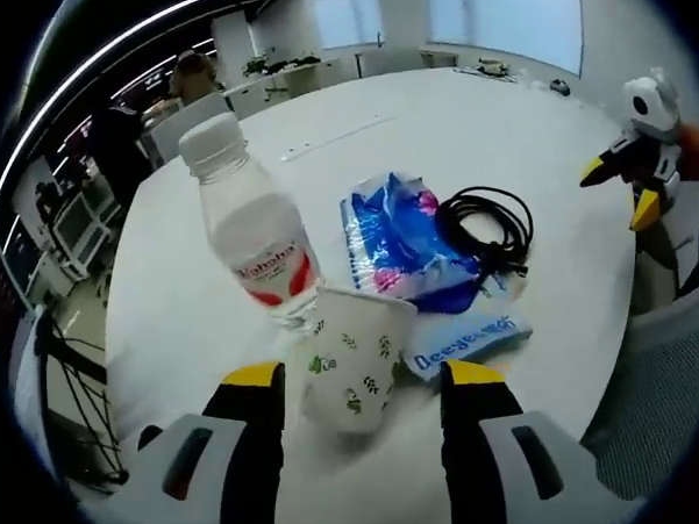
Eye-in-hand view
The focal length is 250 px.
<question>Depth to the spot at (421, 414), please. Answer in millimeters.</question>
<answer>approximately 147 mm</answer>
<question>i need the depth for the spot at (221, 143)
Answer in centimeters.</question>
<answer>approximately 8.6 cm</answer>
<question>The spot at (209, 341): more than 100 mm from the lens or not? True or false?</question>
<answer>true</answer>
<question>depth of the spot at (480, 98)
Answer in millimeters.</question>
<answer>approximately 588 mm</answer>
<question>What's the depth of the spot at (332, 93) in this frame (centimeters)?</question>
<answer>approximately 78.6 cm</answer>
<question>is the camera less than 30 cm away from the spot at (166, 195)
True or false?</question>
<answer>false</answer>
